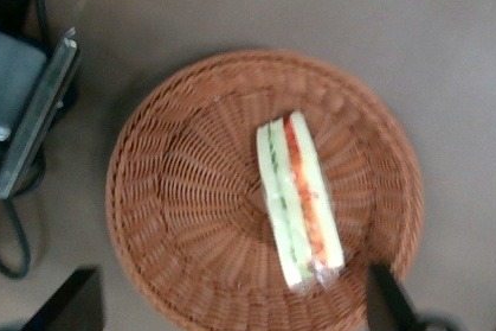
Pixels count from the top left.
quick check: the basket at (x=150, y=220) left or right of the tool tip
The lateral correction needed for the basket is to the left.
quick check: the sandwich left or right of the tool tip
The lateral correction needed for the sandwich is to the right.
Would moving the gripper 10 inches in its pointing direction leave it still before the sandwich?
No.
